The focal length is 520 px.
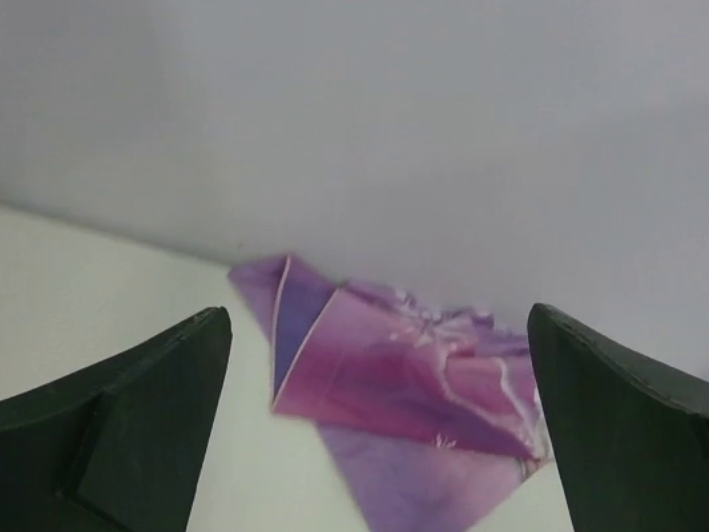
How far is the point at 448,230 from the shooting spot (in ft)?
1.913

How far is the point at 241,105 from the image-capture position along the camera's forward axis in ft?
1.537

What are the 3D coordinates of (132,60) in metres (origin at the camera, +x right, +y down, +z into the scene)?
(-0.188, -0.174, 0.439)

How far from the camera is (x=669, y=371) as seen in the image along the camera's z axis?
0.306 feet

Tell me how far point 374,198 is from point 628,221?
278 mm

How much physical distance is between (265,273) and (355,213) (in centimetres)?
18.5

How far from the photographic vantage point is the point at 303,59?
0.427m

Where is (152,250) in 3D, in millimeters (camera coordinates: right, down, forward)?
(-254, -20, 662)

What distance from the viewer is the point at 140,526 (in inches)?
3.86

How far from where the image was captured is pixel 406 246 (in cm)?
61.0

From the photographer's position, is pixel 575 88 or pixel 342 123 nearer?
pixel 575 88

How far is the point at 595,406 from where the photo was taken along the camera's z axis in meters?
0.102

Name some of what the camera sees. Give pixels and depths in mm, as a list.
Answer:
- placemat (407, 397): 664 mm

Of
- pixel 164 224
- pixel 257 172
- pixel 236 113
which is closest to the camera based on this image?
pixel 236 113

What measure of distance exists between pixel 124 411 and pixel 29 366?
1.769ft

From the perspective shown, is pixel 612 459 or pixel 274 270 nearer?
pixel 612 459

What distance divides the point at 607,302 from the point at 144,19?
615mm

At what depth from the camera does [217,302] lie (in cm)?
65.4
